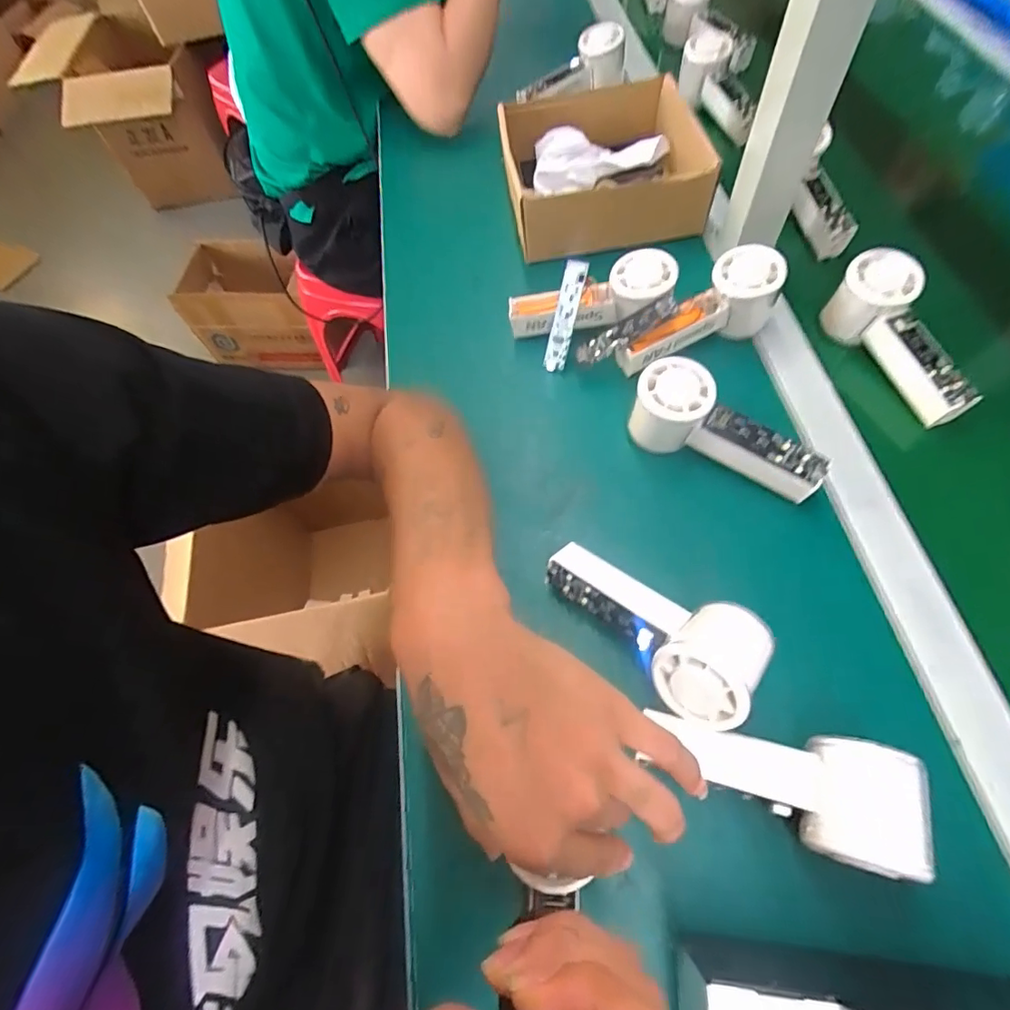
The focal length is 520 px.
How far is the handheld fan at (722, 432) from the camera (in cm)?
40.6
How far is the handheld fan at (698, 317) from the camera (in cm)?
45.7
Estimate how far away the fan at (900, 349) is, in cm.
43.8
